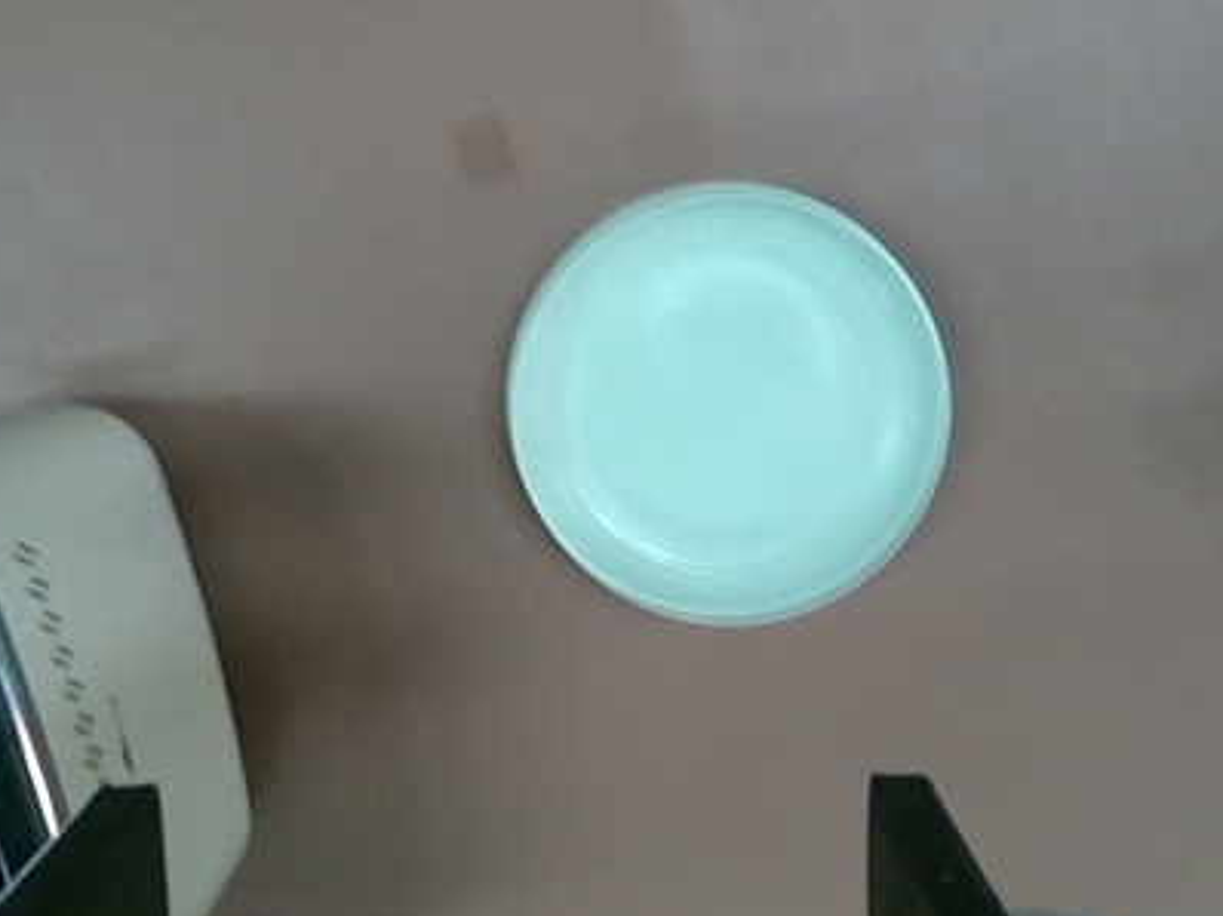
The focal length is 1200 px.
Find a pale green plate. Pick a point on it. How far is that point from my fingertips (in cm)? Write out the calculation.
Where the fingertips would meet: pixel (525, 804), depth ≈ 16.4 cm
Pale green plate: pixel (729, 388), depth ≈ 55.7 cm
Forward = object depth - fingertip depth = 55.7 - 16.4 = 39.3 cm
Right of the fingertips ≈ 7.1 cm
Down from the fingertips ≈ -4.6 cm
Distance = √(forward² + right² + down²) = √(39.3² + 7.1² + (-4.6)²) = 40.2 cm
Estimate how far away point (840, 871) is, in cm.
59.2
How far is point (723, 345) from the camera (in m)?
0.56
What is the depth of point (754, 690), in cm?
58.2
